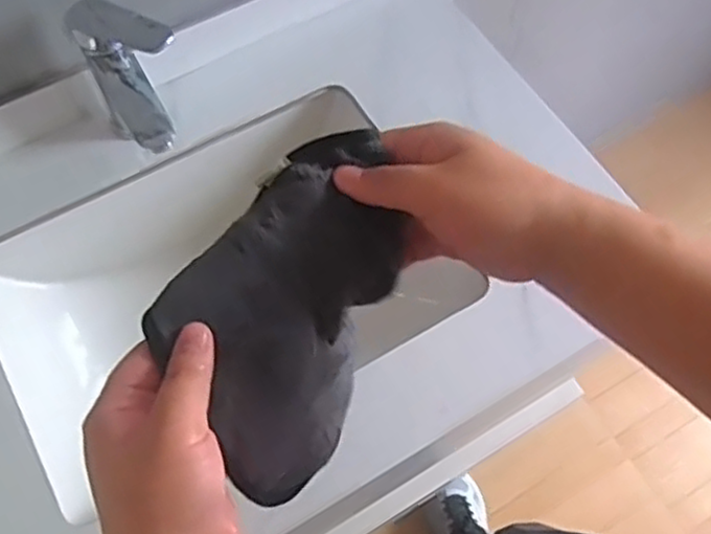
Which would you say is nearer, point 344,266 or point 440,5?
point 344,266

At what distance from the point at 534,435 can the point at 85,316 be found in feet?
3.038

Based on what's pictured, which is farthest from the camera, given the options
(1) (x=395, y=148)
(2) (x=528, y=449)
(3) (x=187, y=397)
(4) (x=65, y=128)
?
(2) (x=528, y=449)

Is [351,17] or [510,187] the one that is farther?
[351,17]

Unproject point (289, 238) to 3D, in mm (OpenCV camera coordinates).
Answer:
(-34, -15, 376)

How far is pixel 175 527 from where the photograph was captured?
31.7 cm

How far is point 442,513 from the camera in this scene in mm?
1240

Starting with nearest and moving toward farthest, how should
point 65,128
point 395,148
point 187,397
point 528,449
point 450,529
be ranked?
1. point 187,397
2. point 395,148
3. point 65,128
4. point 450,529
5. point 528,449

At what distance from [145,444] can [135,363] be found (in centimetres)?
4.7

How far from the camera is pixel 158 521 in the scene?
1.037 feet

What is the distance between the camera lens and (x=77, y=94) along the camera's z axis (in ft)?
2.466

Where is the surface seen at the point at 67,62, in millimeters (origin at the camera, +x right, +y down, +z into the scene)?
(-276, -196, 702)

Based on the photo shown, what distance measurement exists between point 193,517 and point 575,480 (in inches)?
45.85

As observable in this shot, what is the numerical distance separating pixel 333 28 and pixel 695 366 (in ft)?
1.806

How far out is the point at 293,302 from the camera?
0.381 meters

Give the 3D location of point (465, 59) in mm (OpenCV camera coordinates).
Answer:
(118, -223, 785)

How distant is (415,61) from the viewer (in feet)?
2.559

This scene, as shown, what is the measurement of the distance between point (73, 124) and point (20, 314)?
0.673 ft

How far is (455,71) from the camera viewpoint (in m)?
0.779

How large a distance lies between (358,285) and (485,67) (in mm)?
470

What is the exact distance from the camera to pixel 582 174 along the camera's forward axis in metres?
0.766

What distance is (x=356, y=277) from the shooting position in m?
0.396

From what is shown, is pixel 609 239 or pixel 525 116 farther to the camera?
pixel 525 116
